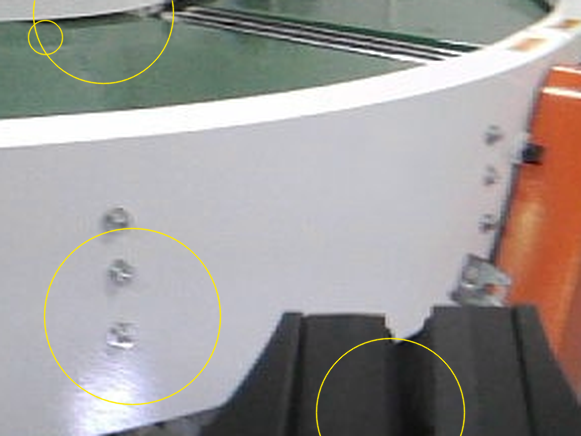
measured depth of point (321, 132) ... 76.5 cm.
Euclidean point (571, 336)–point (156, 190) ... 45.0 cm.
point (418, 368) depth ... 10.9 cm.
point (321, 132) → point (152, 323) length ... 18.9 cm.
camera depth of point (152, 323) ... 75.7 cm.
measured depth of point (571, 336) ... 94.9 cm.
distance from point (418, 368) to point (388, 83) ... 74.1 cm.
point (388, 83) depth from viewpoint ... 83.6 cm.
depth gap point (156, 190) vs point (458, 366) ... 61.8 cm.
